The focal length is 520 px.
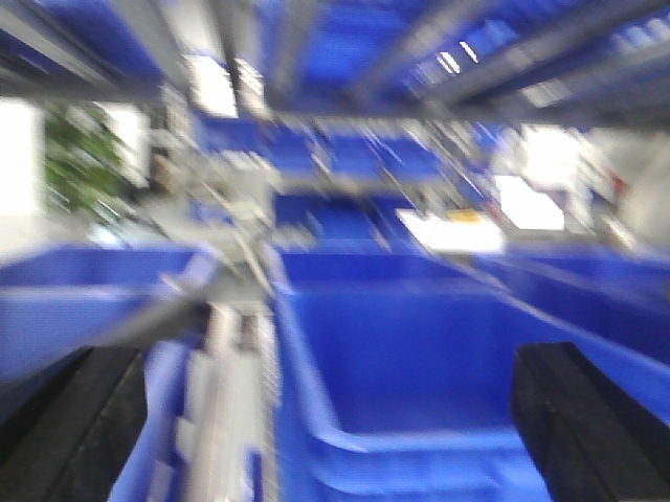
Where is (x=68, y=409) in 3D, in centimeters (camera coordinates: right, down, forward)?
(-5.0, 3.6, 10.2)

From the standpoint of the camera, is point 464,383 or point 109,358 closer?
point 109,358

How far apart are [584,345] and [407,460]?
31.7 cm

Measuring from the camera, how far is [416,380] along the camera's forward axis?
0.77 metres

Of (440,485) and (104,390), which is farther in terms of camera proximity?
(440,485)

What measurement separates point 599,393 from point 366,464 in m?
0.27

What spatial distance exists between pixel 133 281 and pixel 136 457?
71.7 centimetres

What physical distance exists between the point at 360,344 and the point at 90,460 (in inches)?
26.88

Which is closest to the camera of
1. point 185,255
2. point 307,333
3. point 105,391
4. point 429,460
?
point 105,391

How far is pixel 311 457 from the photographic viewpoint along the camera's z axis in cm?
36.7

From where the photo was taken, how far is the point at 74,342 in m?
0.71

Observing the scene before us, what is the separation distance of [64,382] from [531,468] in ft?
1.15

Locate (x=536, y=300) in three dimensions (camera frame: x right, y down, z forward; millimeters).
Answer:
(429, 147, 1058)

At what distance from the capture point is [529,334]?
26.97 inches

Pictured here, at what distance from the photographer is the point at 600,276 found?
1246 millimetres

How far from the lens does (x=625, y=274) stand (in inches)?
49.33

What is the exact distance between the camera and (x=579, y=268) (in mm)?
1249

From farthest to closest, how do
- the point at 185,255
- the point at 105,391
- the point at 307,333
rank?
the point at 185,255
the point at 307,333
the point at 105,391

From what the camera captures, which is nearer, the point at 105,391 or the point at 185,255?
the point at 105,391

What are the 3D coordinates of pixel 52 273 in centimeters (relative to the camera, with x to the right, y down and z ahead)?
(-50.8, 8.5, 97.2)

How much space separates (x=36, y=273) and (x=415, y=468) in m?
0.84

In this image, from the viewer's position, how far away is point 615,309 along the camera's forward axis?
0.91 metres

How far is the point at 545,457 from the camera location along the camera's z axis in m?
0.11
